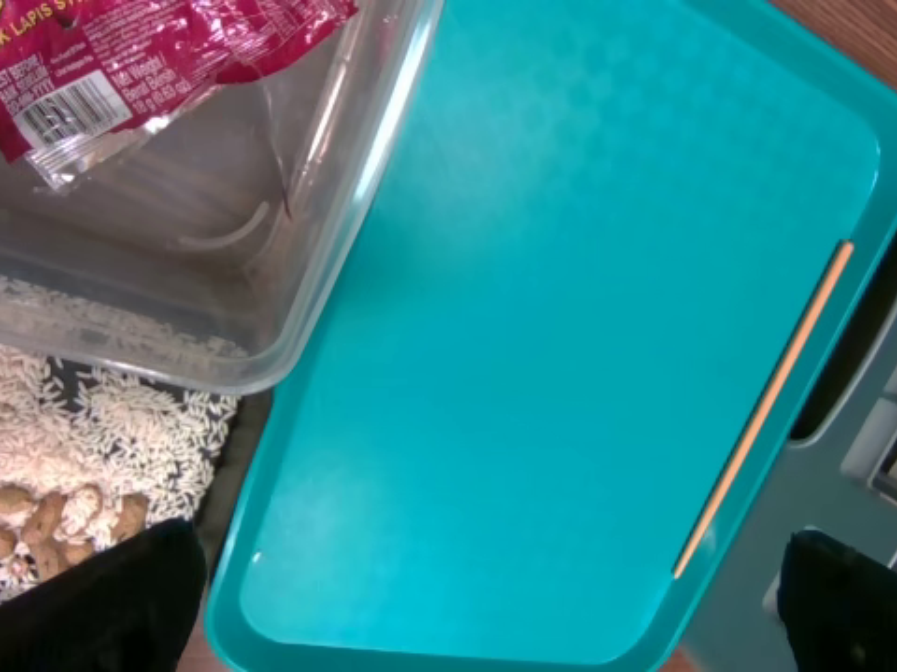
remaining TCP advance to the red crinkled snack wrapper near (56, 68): 145mm
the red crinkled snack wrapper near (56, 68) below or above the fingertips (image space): Above
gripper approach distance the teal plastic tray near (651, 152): 248mm
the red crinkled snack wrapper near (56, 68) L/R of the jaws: Left
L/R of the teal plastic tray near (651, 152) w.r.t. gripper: Right
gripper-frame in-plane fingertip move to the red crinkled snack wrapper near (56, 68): Left 143mm, then up 65mm
